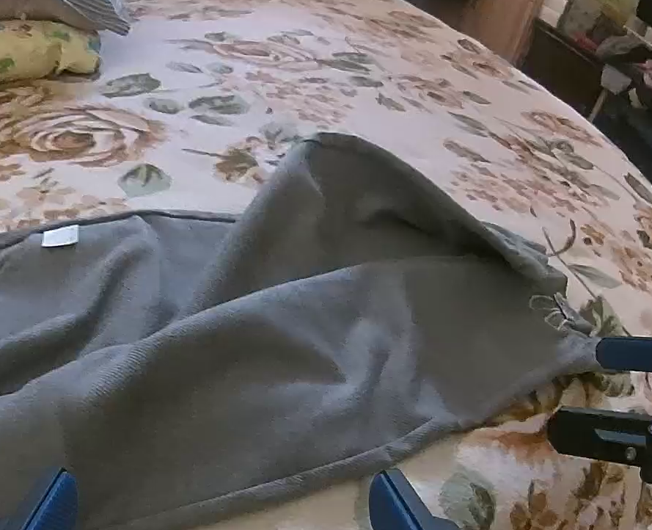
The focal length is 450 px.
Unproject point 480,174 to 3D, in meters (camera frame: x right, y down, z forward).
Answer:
(0.185, -0.111, 0.508)

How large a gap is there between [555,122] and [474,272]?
0.63 meters

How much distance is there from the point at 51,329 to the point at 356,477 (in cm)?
17.7

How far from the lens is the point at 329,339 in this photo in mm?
249

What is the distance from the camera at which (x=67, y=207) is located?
1.030 ft

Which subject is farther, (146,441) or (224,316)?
(224,316)

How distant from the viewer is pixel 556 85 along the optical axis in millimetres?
1832

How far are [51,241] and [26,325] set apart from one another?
71 mm

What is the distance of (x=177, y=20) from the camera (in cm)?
70.7

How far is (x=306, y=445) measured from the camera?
0.667 feet

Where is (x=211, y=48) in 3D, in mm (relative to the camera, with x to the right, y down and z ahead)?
(-150, -333, 612)

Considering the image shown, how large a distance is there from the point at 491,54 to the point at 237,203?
0.99m

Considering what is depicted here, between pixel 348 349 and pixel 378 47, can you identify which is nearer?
pixel 348 349

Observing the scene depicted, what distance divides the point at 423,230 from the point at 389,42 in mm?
651

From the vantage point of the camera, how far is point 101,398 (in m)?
0.16

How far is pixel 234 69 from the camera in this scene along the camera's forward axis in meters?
0.56

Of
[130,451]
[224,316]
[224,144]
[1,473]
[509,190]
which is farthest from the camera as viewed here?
[509,190]

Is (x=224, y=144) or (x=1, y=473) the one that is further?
(x=224, y=144)

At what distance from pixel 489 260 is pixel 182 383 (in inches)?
9.94

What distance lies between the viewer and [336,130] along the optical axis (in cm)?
49.3

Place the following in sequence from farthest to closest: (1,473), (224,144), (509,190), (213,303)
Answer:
(509,190) → (224,144) → (213,303) → (1,473)

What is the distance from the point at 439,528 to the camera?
89 mm

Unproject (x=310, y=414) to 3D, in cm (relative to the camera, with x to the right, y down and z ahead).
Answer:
(-0.6, 7.3, 21.4)
